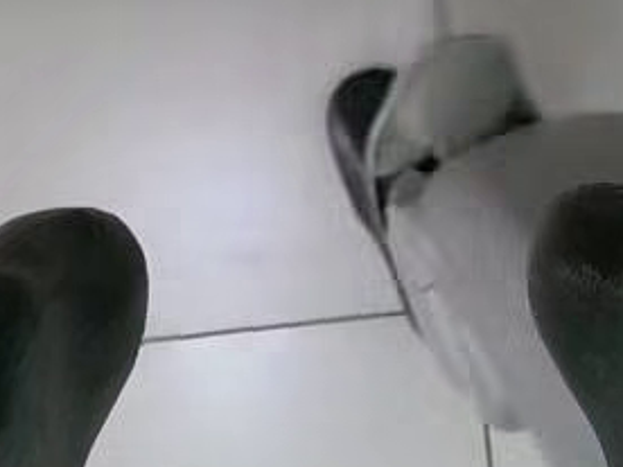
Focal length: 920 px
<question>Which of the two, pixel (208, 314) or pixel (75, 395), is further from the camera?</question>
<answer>pixel (208, 314)</answer>
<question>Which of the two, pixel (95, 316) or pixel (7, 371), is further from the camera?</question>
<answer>pixel (95, 316)</answer>
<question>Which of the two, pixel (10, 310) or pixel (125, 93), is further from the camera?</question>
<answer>pixel (125, 93)</answer>
